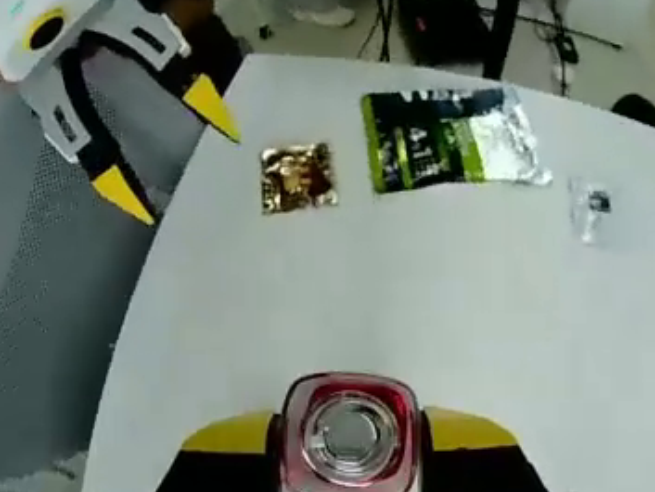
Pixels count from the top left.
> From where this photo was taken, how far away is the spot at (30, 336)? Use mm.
256 millimeters.
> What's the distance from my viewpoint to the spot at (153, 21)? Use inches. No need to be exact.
8 inches.
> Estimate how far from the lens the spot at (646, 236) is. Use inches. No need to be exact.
10 inches.
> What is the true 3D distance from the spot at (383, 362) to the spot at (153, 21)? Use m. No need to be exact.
0.27 meters.
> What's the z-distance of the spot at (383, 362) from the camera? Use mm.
258 millimeters.
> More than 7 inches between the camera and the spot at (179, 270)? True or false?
True.
